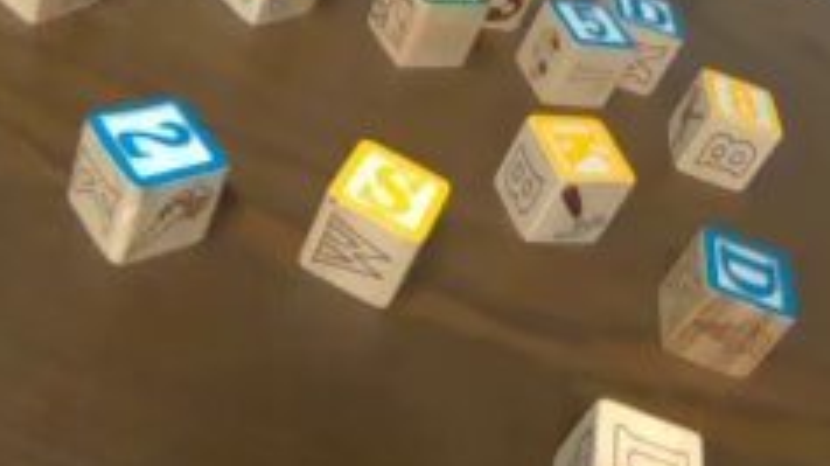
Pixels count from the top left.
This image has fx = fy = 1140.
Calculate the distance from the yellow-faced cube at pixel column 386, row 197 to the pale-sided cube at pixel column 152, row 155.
6.6 cm
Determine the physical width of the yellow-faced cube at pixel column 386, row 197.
2.8 cm
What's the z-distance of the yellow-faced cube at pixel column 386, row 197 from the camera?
31.9 cm
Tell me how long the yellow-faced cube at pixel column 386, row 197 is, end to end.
4.1 cm
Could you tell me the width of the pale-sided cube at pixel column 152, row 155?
4.4 cm
